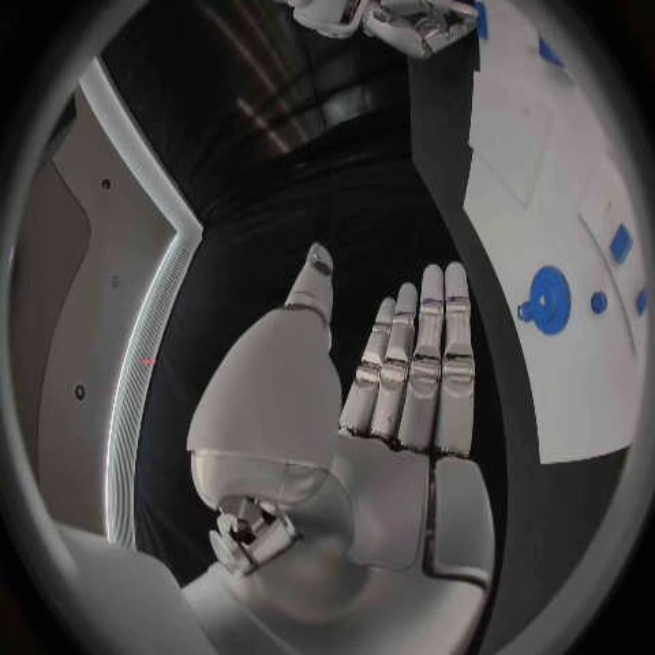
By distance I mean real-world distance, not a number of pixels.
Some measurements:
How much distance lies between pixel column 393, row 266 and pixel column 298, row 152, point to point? roughly 98.8 cm
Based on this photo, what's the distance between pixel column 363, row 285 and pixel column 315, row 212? 54.2 cm or so.
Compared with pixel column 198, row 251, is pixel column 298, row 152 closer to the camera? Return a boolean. true
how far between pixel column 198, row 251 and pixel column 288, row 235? About 100.6 cm.
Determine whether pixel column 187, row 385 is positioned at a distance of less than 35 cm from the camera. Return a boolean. false
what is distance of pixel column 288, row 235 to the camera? Pixel column 288, row 235 sits about 101.5 cm away.
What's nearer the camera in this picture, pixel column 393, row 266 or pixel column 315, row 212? Pixel column 393, row 266 is the nearer one.
